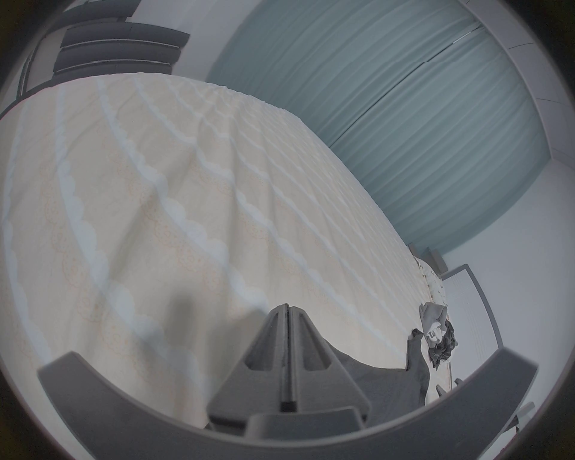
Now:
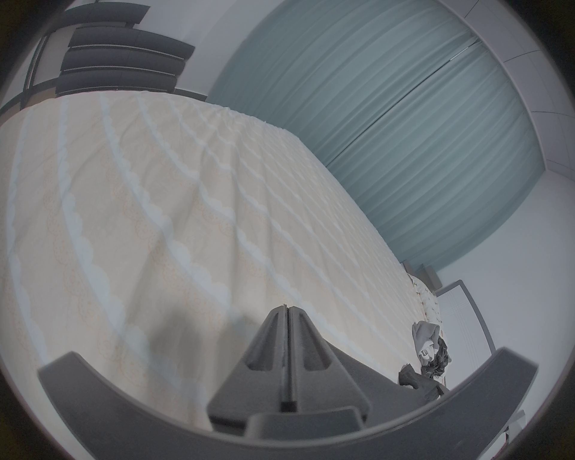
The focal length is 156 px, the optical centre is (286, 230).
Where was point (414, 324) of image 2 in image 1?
[421, 305]
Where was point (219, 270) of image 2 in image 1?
[216, 227]
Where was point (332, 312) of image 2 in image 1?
[340, 283]
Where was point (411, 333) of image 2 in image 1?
[418, 313]
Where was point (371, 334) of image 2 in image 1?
[380, 309]
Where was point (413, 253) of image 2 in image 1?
[418, 236]
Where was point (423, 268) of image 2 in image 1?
[428, 251]
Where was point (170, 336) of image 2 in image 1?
[158, 295]
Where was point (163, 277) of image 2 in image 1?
[155, 233]
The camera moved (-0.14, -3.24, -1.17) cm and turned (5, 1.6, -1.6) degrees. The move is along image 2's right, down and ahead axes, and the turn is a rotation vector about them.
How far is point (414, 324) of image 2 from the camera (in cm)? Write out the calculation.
Match in image 1: (421, 305)
Lens distortion: too large to triangulate
Depth ≈ 52.3 cm
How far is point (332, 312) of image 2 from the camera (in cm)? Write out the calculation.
Match in image 1: (340, 283)
Lens distortion: too large to triangulate
Depth ≈ 23.2 cm
